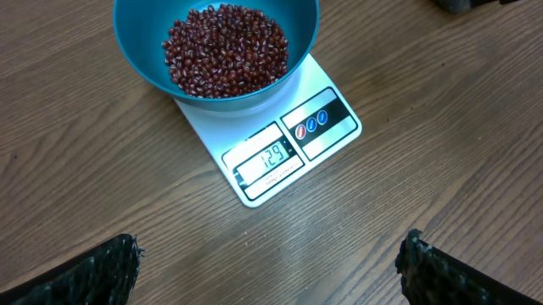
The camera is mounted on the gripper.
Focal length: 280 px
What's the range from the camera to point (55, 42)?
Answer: 32.5 cm
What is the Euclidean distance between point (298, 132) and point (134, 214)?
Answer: 18.8 cm
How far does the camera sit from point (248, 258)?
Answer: 27.4 cm
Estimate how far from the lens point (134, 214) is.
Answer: 28.0 cm
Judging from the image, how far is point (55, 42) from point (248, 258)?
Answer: 33.8 cm
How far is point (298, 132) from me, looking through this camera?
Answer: 28.9 cm
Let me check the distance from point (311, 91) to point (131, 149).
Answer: 20.5 cm
